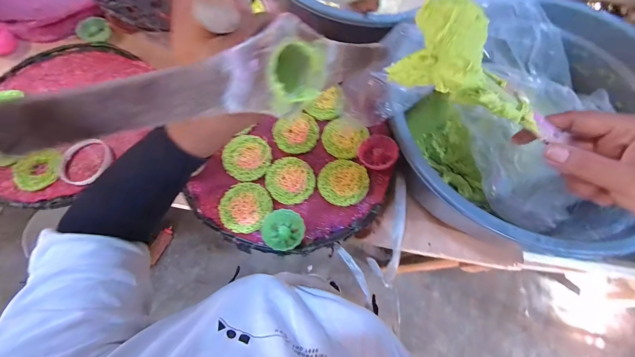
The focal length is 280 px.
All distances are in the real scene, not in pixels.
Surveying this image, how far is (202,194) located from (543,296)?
1581mm

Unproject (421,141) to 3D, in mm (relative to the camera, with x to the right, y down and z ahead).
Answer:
(202, -72, 534)

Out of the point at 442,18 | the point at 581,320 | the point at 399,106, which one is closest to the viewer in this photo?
the point at 442,18

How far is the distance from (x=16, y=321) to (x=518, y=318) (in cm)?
164.1

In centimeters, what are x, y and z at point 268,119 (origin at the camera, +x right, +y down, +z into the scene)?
(-8.6, -10.5, 48.9)

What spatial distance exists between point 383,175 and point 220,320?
0.313 m

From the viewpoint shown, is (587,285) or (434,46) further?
(587,285)

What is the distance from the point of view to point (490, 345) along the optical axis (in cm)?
123.2

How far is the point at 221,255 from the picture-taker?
1.327 m

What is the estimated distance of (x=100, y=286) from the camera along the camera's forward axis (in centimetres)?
25.1

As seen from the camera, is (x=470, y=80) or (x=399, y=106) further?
(x=399, y=106)

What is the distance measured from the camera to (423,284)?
1285 millimetres

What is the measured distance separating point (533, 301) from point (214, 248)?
151.6cm

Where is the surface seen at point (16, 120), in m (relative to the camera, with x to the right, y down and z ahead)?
(-0.110, -0.021, 0.101)

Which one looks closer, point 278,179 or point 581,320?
point 278,179

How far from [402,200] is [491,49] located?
0.294 metres

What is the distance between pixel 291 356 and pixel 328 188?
24.9 centimetres

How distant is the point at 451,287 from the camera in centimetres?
129.7

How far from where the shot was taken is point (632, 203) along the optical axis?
0.190 metres

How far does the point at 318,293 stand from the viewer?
39.5 cm

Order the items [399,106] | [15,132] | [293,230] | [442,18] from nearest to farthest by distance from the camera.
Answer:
1. [15,132]
2. [442,18]
3. [399,106]
4. [293,230]

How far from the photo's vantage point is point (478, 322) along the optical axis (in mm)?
1253

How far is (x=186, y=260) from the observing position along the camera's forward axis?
135.5cm
